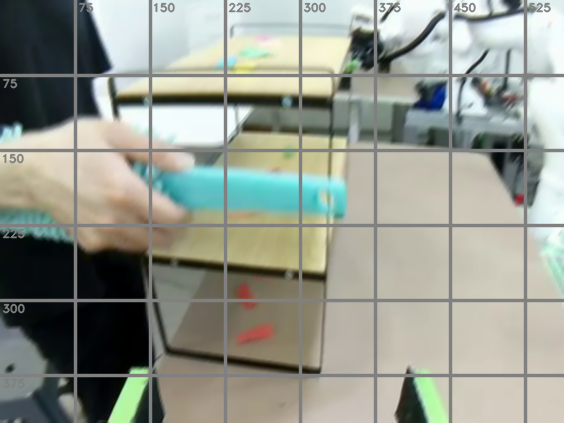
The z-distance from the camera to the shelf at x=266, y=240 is 49.8 cm.
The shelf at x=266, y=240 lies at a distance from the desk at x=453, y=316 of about 31.4 cm.
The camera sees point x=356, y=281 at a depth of 68.6 cm.
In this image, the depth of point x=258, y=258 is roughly 47.0 cm.
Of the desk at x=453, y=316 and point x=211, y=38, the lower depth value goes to the desk at x=453, y=316.
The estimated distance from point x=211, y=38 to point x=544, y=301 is 190.4 cm.
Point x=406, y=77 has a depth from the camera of 241.4 cm.
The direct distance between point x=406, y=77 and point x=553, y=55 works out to 158.5 cm.
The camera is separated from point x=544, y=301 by 62.8 cm.
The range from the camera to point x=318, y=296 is 66.1 cm.
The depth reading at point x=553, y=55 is 87.9 cm.
